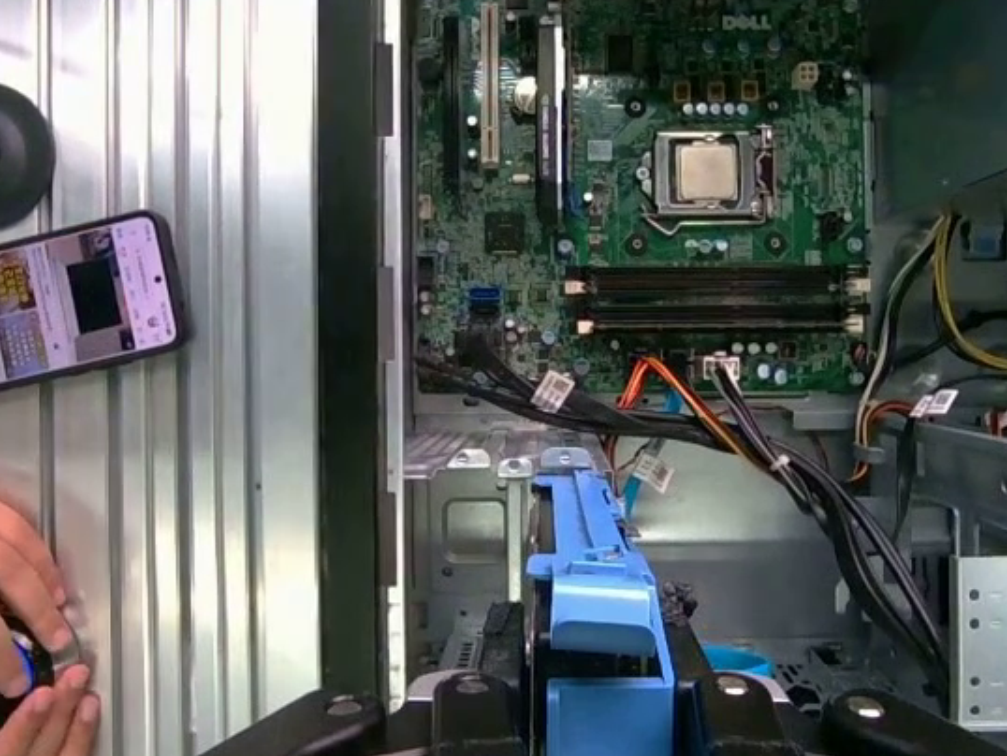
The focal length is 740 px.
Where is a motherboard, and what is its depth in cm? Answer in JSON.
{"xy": [641, 124], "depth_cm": 40.1}
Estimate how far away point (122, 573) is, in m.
0.417
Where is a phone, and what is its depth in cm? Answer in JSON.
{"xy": [79, 298], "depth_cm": 40.5}
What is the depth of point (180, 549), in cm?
41.7
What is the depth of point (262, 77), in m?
0.418
